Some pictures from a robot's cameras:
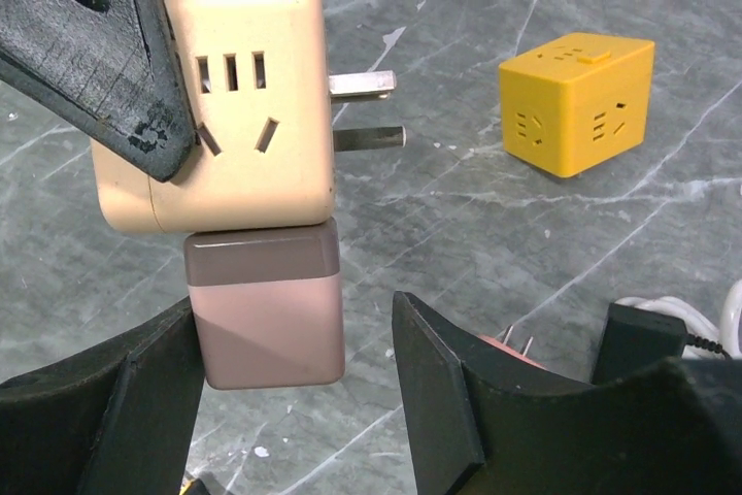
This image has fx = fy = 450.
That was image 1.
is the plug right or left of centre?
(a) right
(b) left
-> (b)
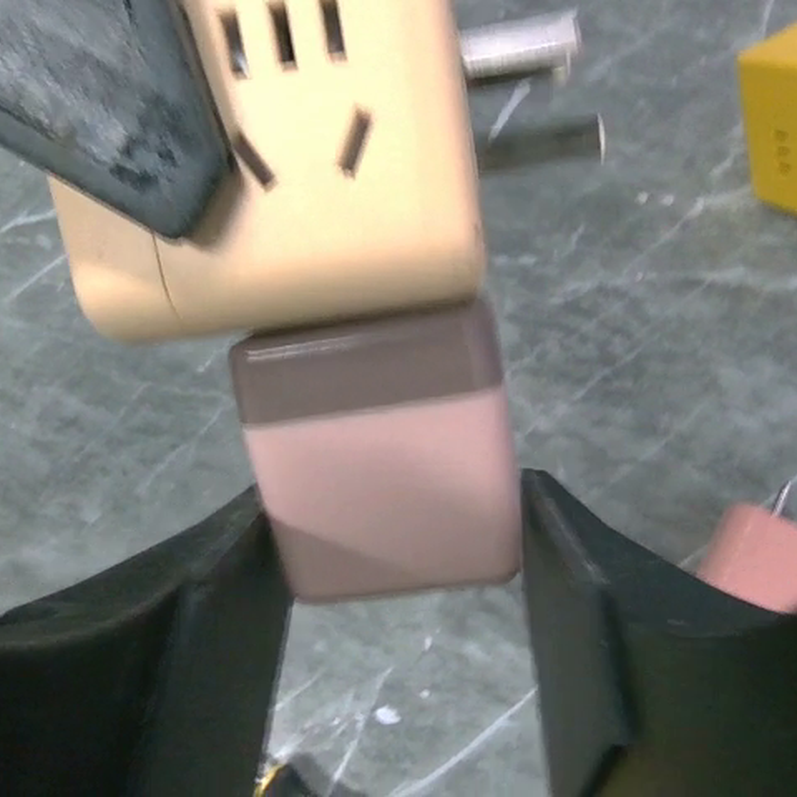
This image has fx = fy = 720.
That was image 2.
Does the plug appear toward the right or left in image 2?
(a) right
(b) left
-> (a)
